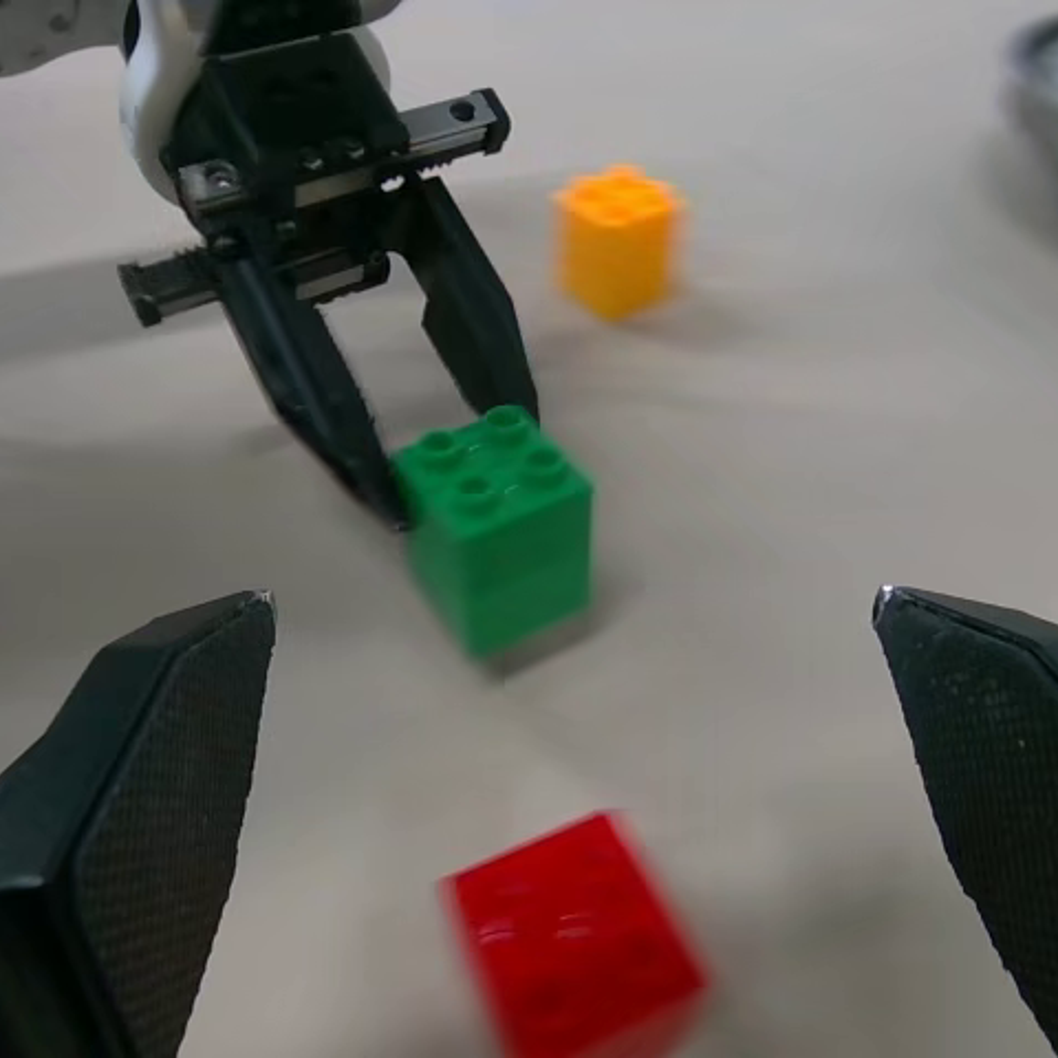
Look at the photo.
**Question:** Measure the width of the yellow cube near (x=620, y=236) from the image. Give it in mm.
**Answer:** 39 millimetres

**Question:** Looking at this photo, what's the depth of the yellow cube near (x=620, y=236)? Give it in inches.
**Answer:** 10.9 inches

